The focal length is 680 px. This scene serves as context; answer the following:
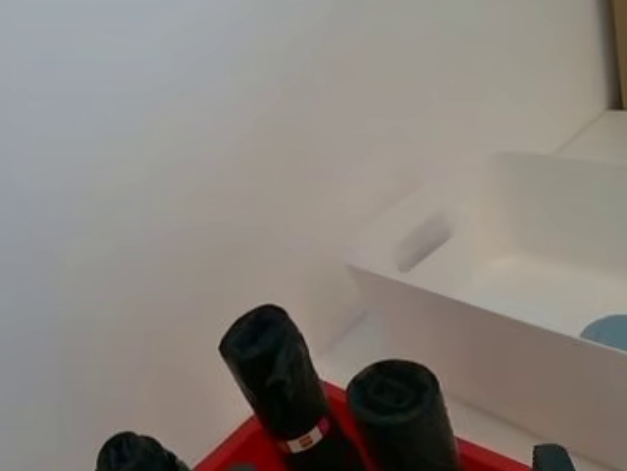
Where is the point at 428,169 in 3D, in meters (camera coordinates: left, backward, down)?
(-0.118, -0.689, -0.067)

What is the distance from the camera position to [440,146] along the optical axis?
2.282ft

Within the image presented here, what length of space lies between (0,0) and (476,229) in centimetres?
41.6

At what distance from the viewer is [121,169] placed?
47.9 cm

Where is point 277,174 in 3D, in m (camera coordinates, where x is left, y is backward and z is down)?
(0.029, -0.566, -0.050)

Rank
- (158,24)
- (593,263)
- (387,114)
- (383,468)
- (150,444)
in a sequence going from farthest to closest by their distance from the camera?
1. (387,114)
2. (593,263)
3. (158,24)
4. (150,444)
5. (383,468)

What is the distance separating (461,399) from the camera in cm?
50.8

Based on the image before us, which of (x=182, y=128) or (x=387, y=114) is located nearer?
(x=182, y=128)

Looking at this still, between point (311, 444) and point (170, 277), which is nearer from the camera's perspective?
point (311, 444)

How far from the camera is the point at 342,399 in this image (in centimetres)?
45.1

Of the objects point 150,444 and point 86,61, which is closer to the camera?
point 150,444

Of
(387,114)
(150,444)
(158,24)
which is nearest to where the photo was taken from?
(150,444)

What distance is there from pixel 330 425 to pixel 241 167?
224 mm

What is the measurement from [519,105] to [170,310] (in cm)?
48.0

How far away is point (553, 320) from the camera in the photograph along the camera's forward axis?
21.80 inches

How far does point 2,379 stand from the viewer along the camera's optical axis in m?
0.446

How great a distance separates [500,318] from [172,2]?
12.24 inches

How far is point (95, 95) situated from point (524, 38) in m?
0.509

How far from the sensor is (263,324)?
389 mm

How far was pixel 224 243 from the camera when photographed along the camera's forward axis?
542mm

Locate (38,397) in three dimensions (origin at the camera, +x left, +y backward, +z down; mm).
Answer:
(183, -464, 109)

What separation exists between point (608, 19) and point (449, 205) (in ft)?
1.548

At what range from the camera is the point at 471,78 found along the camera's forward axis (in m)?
0.712
